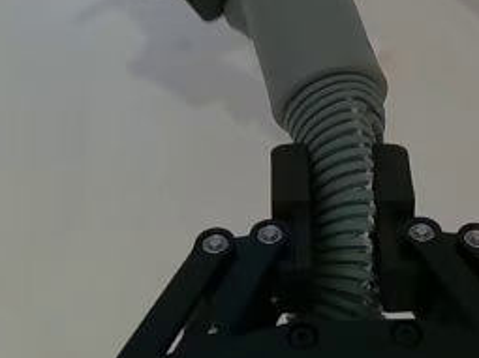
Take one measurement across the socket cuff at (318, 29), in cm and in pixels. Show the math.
Physical size ~ 2.7 cm
Edge pixels: (255, 54), (357, 14)
Size in the image = sqrt((357 - 255)**2 + (54 - 14)**2) = 110 px
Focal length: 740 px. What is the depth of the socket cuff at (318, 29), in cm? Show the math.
Depth = focal length * physical size / size in the image = 740 * 2.7 / 110 = 18.2 cm
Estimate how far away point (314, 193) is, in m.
0.16
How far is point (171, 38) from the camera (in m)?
0.45
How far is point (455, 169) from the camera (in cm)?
38.6
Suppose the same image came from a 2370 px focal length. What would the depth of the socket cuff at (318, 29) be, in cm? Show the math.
Depth = focal length * physical size / size in the image = 2370 * 2.7 / 110 = 58.2 cm
